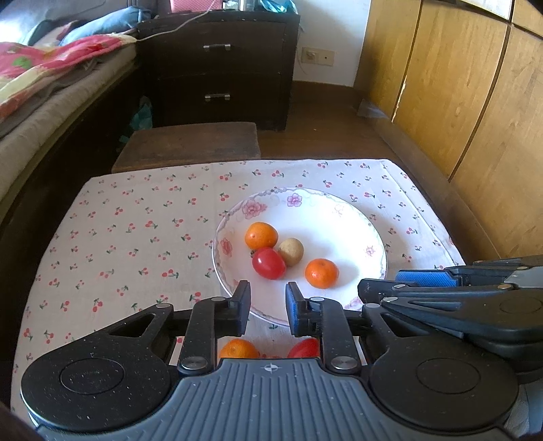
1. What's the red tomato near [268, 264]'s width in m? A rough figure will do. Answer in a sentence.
It measures about 0.03 metres.
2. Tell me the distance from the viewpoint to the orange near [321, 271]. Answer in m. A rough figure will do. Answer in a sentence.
It's about 0.25 metres away.
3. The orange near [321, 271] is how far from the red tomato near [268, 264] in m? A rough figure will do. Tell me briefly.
Close to 0.05 metres.
